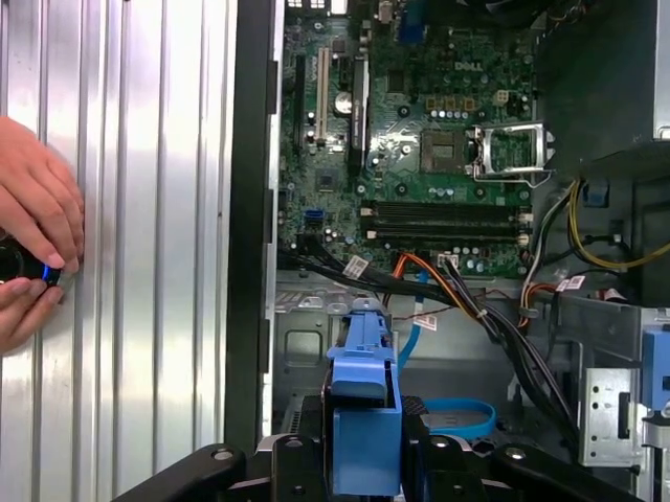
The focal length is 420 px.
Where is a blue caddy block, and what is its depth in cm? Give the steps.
Pixel: (654, 340)
Edges: (655, 331), (655, 410)
Size in pixels = 410 − 331 = 79 px
Real size ≈ 4.7 cm
Distance from the camera = focal length × real size / size in pixels = 420 × 4.7 / 79 = 25.0 cm
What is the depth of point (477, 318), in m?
0.341
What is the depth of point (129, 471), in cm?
41.1
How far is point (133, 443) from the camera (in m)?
0.412
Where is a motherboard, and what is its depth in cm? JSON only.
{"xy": [387, 89], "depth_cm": 39.7}
